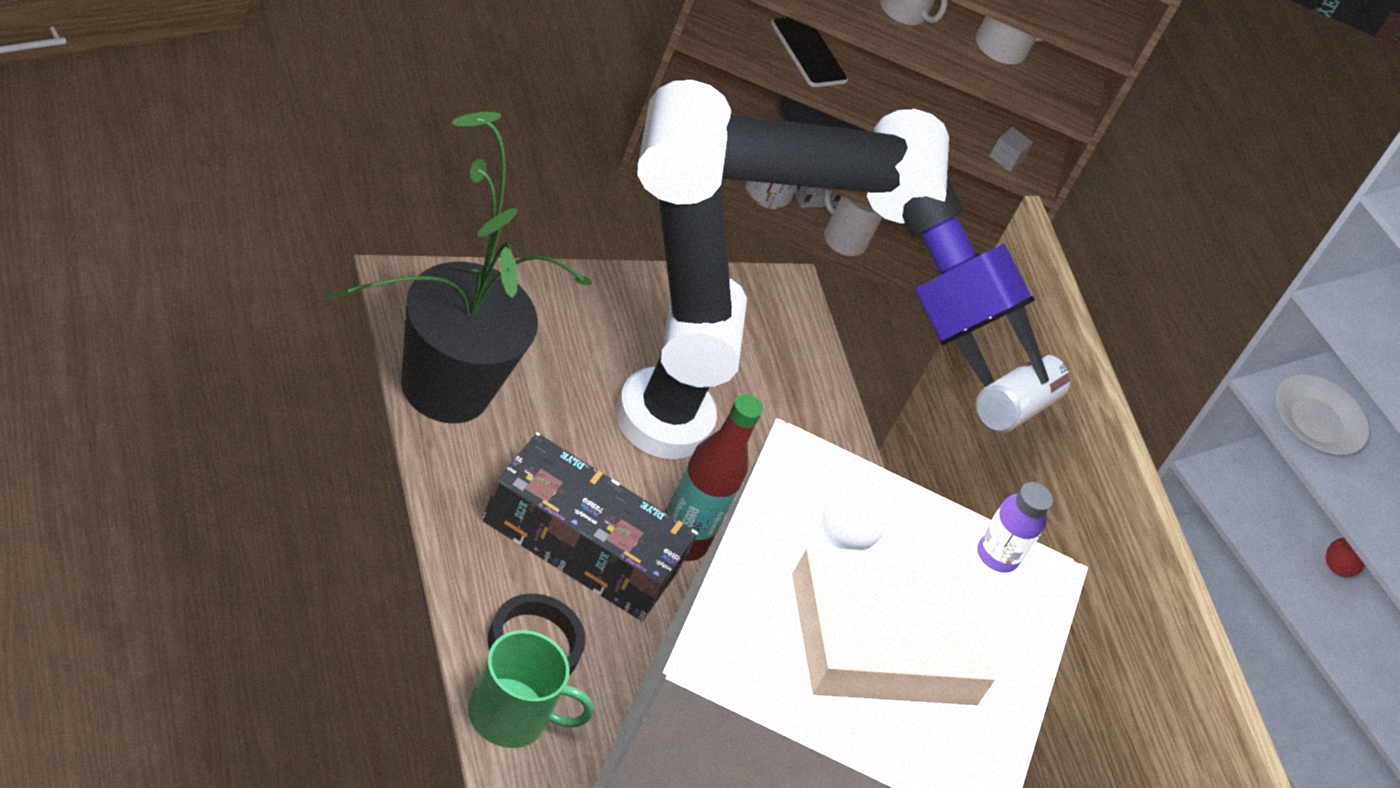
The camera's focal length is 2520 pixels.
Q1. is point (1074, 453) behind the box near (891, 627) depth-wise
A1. yep

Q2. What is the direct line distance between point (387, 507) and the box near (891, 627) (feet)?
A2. about 5.7 ft

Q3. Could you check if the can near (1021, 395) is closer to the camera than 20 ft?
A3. yep

